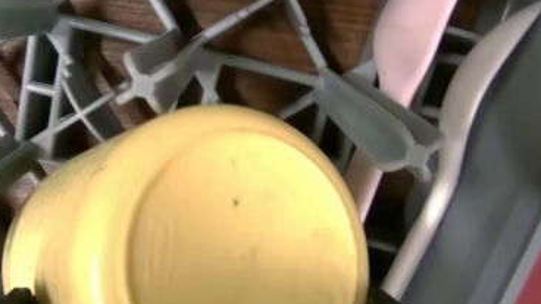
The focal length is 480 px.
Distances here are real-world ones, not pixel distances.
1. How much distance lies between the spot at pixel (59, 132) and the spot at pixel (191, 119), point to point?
10.5 cm
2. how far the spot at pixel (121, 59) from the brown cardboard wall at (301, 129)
I can't answer that: there isn't a brown cardboard wall in the photo.
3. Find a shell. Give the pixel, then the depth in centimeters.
I can't see the shell here.
